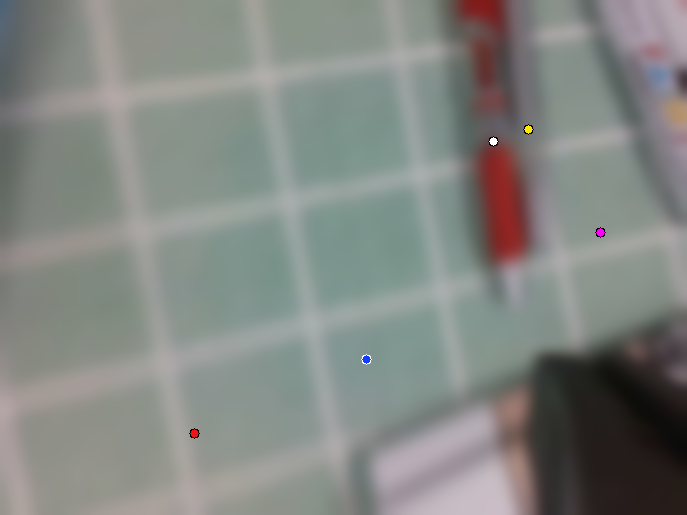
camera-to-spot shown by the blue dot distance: 237 millimeters
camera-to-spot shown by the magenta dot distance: 263 millimeters
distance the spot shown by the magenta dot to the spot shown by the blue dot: 109 millimeters
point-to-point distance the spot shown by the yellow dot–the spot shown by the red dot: 168 millimeters
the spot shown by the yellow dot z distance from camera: 256 millimeters
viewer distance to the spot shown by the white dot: 251 millimeters
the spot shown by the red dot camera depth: 223 millimeters
